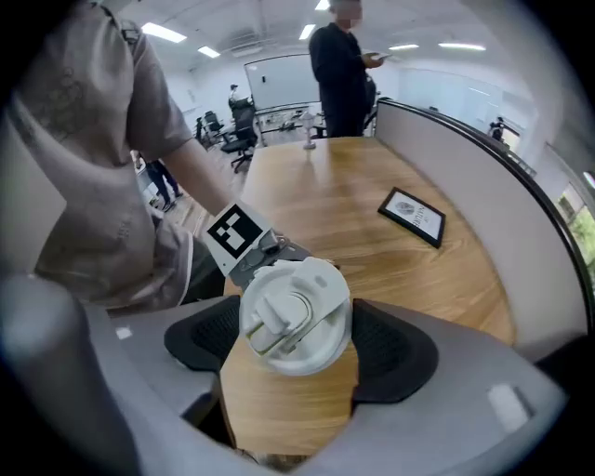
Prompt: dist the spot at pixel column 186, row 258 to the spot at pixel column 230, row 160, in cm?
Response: 314.4 cm

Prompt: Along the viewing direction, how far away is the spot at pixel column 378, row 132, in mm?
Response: 724 mm

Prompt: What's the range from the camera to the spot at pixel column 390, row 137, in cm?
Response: 64.1 cm

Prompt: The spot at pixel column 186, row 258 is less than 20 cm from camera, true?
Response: No

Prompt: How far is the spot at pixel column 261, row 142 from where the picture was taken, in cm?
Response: 270.9 cm

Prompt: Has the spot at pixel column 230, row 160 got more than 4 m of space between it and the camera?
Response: No

